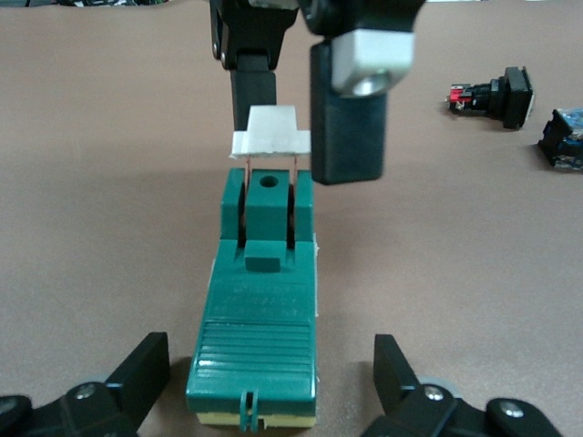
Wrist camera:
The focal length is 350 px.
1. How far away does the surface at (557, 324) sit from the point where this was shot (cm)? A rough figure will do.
16 cm.
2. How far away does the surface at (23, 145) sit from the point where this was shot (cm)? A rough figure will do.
28 cm.
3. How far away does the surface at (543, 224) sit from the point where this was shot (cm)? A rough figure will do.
21 cm.
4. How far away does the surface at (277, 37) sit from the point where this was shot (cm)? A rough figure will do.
18 cm.
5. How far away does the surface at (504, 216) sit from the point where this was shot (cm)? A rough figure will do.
22 cm.
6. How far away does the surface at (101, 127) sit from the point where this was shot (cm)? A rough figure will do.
30 cm.
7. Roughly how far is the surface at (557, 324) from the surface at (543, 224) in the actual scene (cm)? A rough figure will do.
7 cm.
